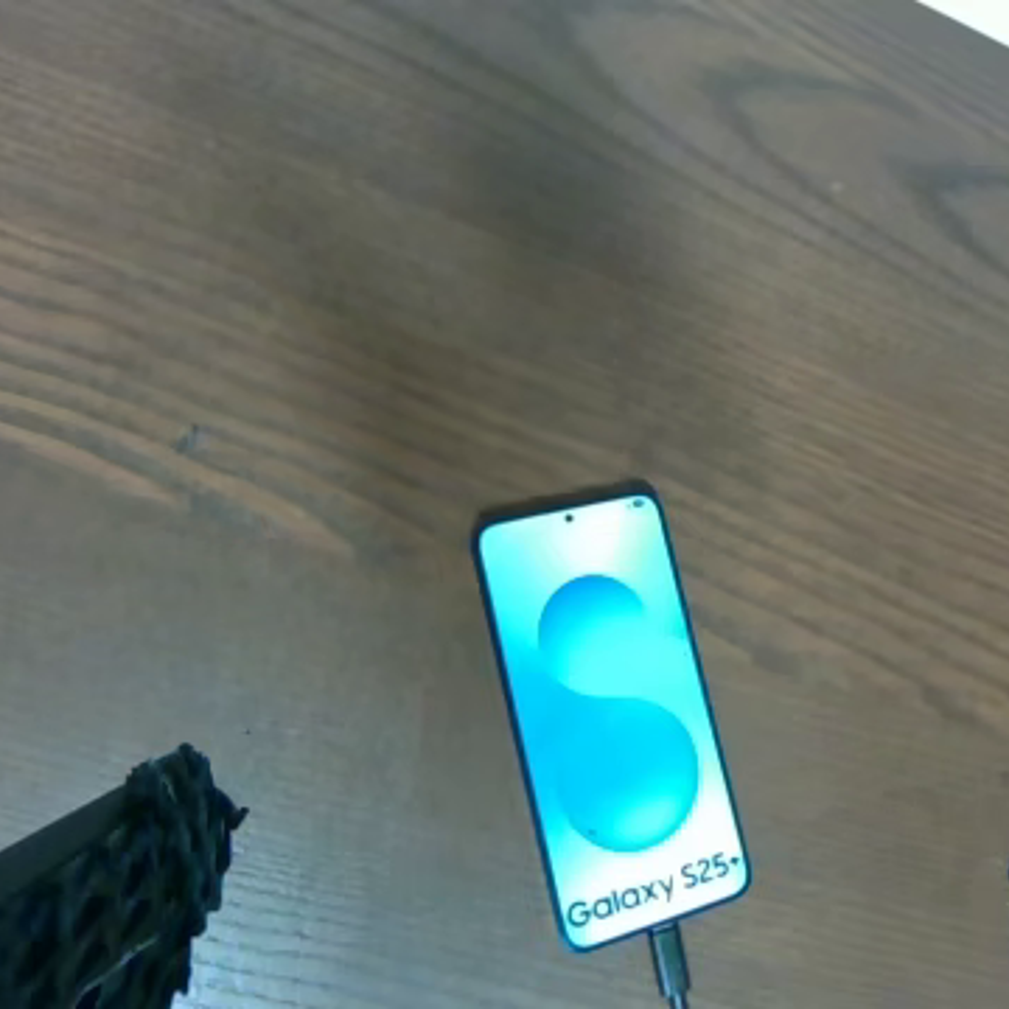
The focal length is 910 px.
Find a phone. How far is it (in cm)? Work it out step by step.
Position in the image: (603, 685)
Opposite edges: (555, 496), (661, 923)
Apparent span = sqrt((661 - 555)^2 + (923 - 496)^2) = 440 px
Physical span ≈ 16.2 cm
Distance = focal length * physical span / apparent span = 910 * 16.2 / 440 = 33.5 cm
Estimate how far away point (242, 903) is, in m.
0.296
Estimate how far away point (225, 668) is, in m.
0.308
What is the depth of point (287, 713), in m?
0.311
